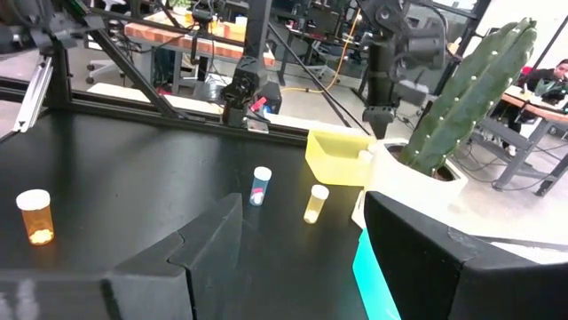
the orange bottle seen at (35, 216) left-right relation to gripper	left
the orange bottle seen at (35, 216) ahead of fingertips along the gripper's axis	6 inches
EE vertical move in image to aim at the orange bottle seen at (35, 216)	down
